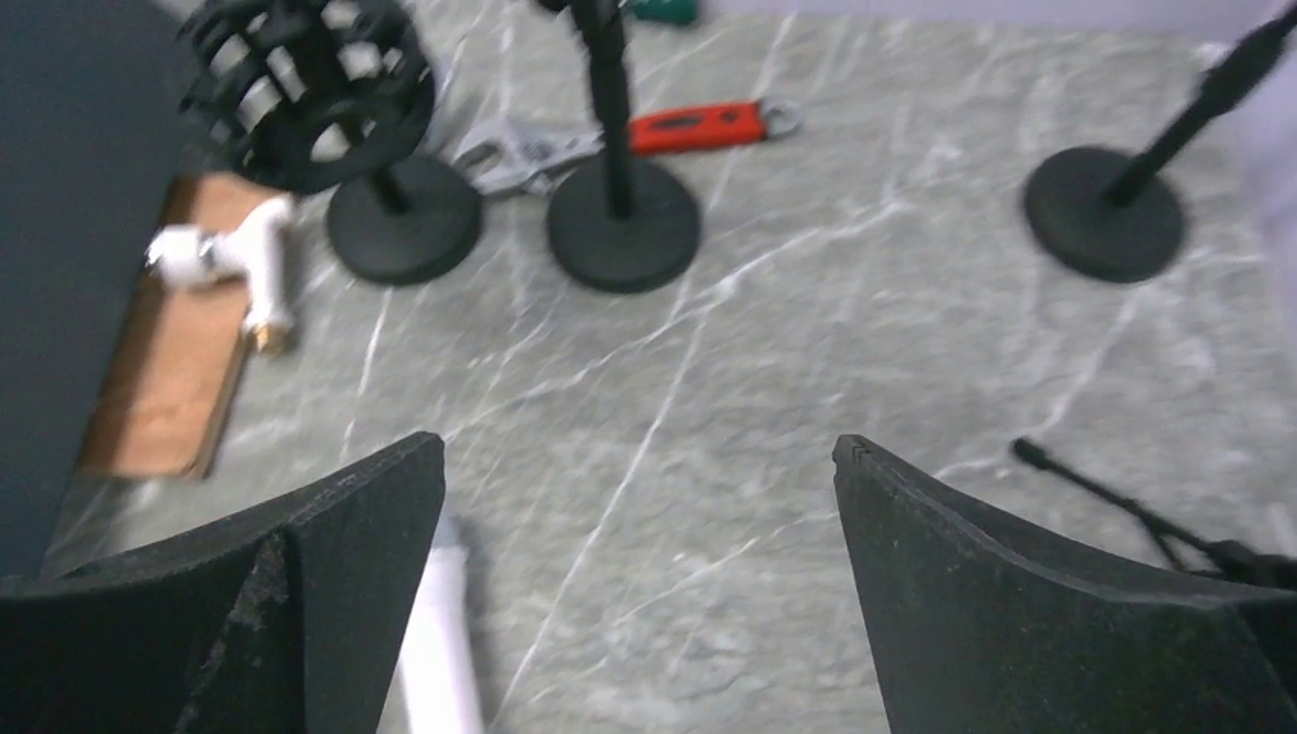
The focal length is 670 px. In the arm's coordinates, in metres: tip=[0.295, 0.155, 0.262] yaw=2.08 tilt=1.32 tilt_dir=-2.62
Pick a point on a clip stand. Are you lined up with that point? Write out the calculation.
Clip stand: pixel (407, 205)
Spot straight below the gripper: (666, 591)
Offset right in the picture ~ -0.179 m
Offset up in the picture ~ 0.249 m
Picture right, in the arm's axes = (cos(yaw), sin(yaw)) = (cos(2.08), sin(2.08)) = (-0.487, 0.873)
Picture up, in the arm's axes = (-sin(yaw), cos(yaw)) = (-0.873, -0.487)
Move = offset right * picture right + offset up * picture up = -0.179 * (-0.487, 0.873) + 0.249 * (-0.873, -0.487) = (-0.130, -0.278) m
Goal = tip + move = (0.295, 0.155) + (-0.130, -0.278) = (0.165, -0.123) m
Length of the move = sqrt((-0.130)**2 + (-0.278)**2) = 0.307 m
Lined up (within 0.02 m)? 0.307 >= 0.02, so no
